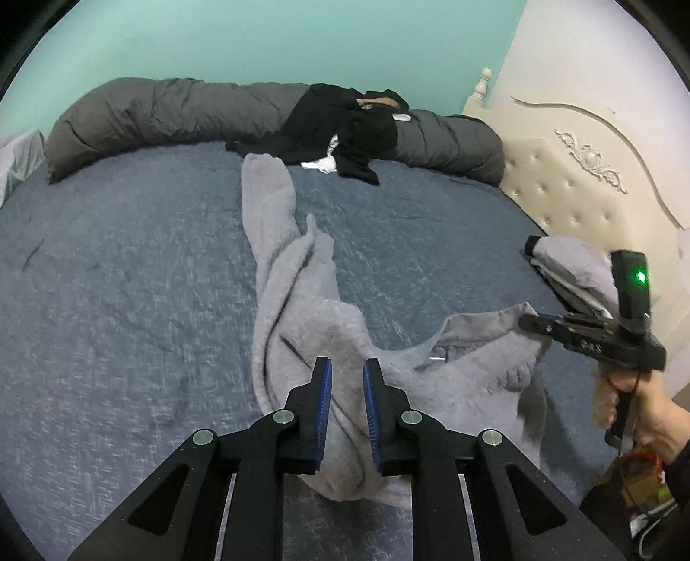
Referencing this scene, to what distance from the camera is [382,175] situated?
0.76m

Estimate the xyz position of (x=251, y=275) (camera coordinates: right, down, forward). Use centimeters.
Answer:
(-13.0, -0.8, 35.7)

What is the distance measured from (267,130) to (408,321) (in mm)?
662

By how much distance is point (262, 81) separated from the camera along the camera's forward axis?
797 mm

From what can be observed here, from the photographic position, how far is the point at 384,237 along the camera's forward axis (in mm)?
522

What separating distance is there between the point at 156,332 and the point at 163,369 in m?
0.05

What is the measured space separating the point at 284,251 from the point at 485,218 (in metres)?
0.71

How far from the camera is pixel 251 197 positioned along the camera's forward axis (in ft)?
1.49

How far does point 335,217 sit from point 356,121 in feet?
1.45

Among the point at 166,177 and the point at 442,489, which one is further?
the point at 166,177

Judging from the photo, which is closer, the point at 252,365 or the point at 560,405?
the point at 252,365

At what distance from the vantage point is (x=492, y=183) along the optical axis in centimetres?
99.1

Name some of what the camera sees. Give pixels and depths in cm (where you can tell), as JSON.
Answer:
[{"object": "wide bed", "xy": [129, 267], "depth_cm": 29.7}, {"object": "long dark grey duvet roll", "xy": [172, 112], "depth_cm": 52.3}, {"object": "cream tufted headboard", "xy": [574, 181]}]

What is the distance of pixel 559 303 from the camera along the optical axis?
0.55 meters

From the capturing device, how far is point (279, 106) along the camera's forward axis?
0.67 meters

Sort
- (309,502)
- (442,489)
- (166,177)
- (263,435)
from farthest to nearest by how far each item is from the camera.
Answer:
(166,177) → (309,502) → (263,435) → (442,489)

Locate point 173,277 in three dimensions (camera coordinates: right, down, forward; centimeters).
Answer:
(-23.6, -0.7, 31.3)

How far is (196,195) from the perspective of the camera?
17.93 inches
